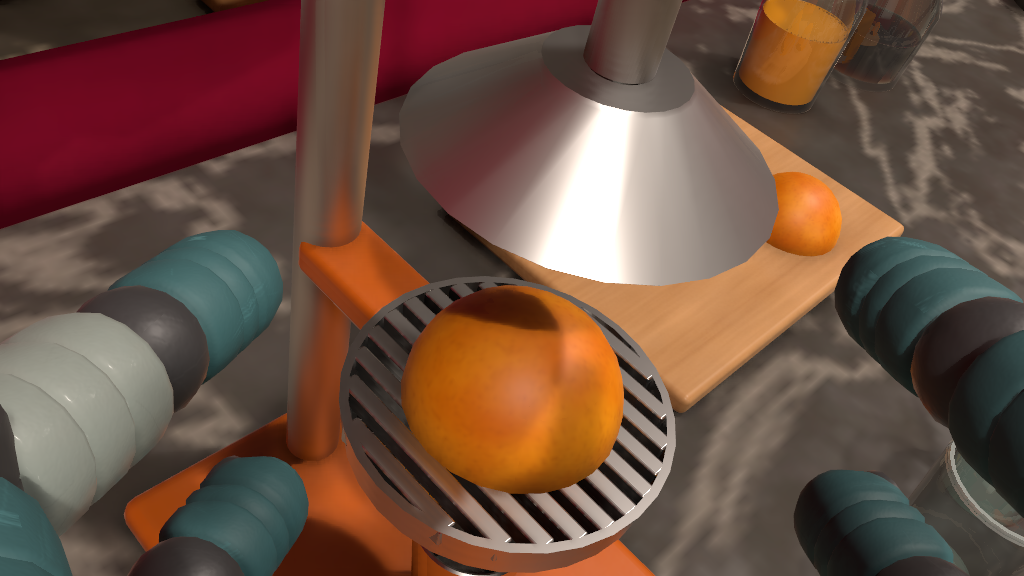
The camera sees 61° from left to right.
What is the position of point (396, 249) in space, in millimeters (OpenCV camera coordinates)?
(-77, -26, 580)

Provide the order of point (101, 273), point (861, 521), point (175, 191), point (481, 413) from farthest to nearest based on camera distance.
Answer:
point (175, 191) > point (101, 273) > point (481, 413) > point (861, 521)

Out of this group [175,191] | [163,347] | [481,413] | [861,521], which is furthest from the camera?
[175,191]

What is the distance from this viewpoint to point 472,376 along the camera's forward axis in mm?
264

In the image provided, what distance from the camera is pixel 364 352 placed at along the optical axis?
298 mm

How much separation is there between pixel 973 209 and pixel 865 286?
0.746 metres

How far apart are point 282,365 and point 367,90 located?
0.245 meters

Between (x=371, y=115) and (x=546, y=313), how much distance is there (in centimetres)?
9.5

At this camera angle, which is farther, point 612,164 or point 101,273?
point 101,273

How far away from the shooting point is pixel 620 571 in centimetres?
42.6

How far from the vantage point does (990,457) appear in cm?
8.5

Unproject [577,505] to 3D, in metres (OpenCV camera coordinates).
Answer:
(0.020, 0.068, 0.273)

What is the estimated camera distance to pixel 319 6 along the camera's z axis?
26.6 cm

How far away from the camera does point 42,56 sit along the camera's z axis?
1.644 feet

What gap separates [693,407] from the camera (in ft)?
1.753

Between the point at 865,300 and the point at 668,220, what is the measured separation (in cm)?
8.9

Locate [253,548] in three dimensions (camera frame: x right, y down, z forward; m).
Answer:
(-0.036, 0.036, 0.120)

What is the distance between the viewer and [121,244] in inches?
21.06

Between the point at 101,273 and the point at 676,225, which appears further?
the point at 101,273

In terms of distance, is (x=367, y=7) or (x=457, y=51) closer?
(x=367, y=7)

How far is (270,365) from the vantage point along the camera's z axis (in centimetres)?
49.3

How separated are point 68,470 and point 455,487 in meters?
0.195

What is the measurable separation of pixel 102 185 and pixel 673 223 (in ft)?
1.644
